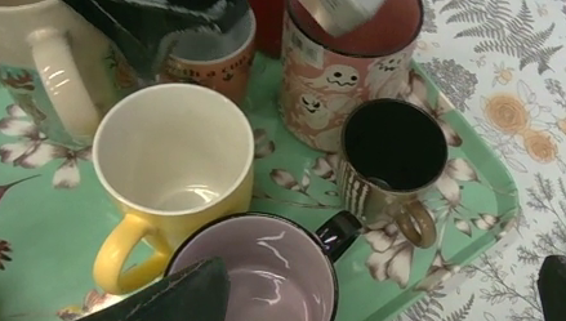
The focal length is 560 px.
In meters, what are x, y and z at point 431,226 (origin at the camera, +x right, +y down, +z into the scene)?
(0.090, 0.040, 0.329)

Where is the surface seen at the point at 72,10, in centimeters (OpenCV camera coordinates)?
(-9.9, -7.1, 29.5)

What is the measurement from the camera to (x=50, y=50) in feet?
0.983

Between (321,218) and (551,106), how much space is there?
0.239m

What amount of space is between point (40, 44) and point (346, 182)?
0.576ft

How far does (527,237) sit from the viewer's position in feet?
1.334

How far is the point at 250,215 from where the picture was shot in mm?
309

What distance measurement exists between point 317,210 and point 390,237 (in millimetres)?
56

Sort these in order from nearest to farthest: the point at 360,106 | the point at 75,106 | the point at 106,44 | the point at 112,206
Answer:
1. the point at 75,106
2. the point at 106,44
3. the point at 360,106
4. the point at 112,206

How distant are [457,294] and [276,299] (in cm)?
13.0

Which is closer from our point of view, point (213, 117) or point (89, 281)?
point (213, 117)

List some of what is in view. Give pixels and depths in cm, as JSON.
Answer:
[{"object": "pink-lined ghost mug", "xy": [350, 65], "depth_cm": 33.5}]

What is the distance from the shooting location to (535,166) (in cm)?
43.9

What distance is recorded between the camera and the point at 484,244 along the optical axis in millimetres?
393

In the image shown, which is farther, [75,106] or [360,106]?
[360,106]

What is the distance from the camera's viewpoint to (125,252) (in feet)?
0.959

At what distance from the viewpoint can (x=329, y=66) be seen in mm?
341

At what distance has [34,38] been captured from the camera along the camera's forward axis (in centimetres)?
29.7
